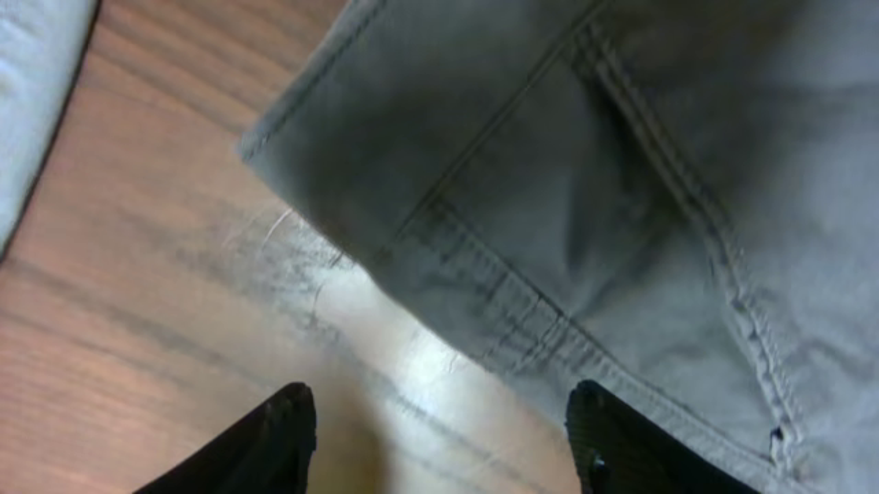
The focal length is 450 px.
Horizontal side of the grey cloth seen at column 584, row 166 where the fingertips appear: left
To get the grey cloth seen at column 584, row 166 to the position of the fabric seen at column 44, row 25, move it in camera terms 13.4 cm left, 3.4 cm up and 0.5 cm back.
